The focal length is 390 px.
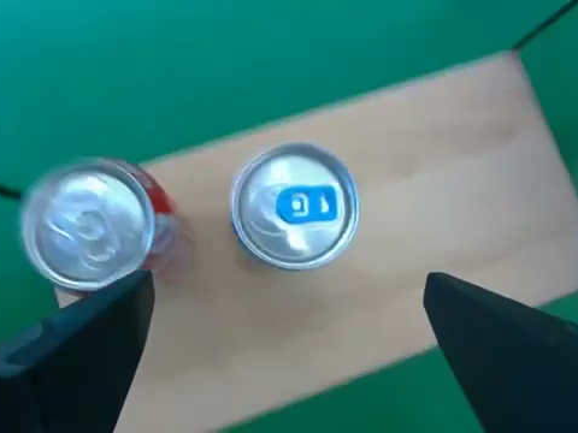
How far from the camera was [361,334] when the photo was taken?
11.79 inches

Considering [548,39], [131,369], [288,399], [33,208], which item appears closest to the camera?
[131,369]

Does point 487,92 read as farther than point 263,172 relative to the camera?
Yes

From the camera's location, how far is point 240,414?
11.03 inches

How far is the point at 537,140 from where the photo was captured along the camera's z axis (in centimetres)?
33.6

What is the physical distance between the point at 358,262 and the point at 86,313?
0.25 meters

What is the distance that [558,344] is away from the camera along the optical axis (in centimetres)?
7.1

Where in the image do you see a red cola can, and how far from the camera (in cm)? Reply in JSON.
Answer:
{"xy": [89, 229], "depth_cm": 15.5}

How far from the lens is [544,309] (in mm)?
319

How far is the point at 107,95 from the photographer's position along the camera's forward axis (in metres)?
0.34

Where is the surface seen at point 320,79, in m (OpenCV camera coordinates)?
(0.028, -0.127, 0.366)

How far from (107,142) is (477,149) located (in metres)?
0.31

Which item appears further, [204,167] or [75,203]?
[204,167]

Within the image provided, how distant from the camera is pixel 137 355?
0.298ft

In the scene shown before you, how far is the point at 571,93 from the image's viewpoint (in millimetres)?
391

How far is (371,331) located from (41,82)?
1.160 feet

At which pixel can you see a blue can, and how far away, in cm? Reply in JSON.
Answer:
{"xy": [295, 207], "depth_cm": 15.7}

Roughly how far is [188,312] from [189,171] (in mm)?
107

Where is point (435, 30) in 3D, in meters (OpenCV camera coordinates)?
(0.139, -0.178, 0.385)
